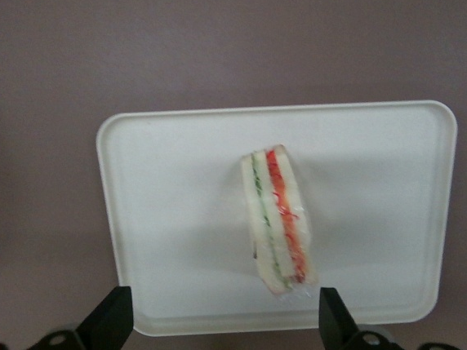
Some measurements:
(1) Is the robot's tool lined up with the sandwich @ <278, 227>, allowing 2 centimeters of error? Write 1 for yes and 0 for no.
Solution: 0
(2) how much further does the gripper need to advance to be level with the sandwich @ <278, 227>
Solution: 13.5 centimeters in the pointing direction.
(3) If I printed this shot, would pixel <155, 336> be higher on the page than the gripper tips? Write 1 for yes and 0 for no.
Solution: 0.
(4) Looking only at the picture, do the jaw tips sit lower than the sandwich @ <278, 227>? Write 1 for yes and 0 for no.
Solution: 1.
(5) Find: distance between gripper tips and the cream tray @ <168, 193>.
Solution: 21.2 centimeters away.
